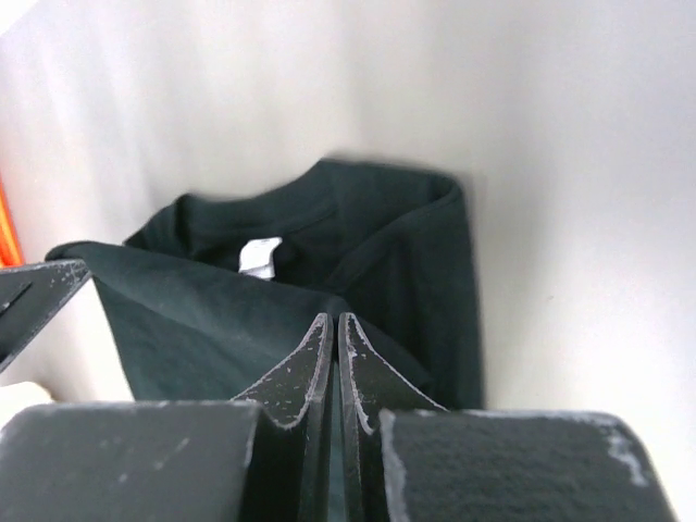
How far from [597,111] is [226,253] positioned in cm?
23.0

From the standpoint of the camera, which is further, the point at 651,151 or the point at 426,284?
the point at 426,284

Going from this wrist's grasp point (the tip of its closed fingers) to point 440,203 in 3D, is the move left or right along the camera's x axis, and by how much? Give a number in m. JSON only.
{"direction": "right", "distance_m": 0.049}

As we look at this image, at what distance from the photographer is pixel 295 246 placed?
0.264 metres

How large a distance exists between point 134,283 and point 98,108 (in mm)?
191

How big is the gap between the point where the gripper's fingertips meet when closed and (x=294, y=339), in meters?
0.031

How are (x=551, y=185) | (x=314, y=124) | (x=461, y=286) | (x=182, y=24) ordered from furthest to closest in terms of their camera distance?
(x=182, y=24), (x=314, y=124), (x=461, y=286), (x=551, y=185)

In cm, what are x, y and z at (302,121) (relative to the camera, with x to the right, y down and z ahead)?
(-2.6, -8.3, 24.7)

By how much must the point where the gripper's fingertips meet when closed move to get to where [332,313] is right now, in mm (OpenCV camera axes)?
(-2, -2, 8)

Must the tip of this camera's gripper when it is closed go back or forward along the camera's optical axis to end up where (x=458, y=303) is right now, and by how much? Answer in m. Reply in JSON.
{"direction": "forward", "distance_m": 0.067}

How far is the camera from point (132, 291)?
0.252m

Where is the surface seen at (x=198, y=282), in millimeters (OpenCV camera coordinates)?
(-79, 9, 224)

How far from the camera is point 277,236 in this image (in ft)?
0.881

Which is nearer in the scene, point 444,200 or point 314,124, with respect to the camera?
point 444,200

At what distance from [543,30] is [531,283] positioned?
4.30 inches

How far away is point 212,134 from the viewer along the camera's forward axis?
0.288m

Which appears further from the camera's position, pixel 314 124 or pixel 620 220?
pixel 314 124

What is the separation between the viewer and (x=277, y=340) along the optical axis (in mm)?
179

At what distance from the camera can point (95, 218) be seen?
1.278ft

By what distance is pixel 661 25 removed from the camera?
15.6 cm

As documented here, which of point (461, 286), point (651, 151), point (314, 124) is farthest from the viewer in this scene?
point (314, 124)

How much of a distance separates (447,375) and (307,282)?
0.099 metres

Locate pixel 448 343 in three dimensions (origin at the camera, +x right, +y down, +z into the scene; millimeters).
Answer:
(52, 41, 221)

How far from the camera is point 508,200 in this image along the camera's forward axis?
19.8 cm

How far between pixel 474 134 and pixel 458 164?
0.016 m

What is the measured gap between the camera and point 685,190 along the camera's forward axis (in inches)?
6.40

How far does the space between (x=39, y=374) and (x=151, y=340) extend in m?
0.356
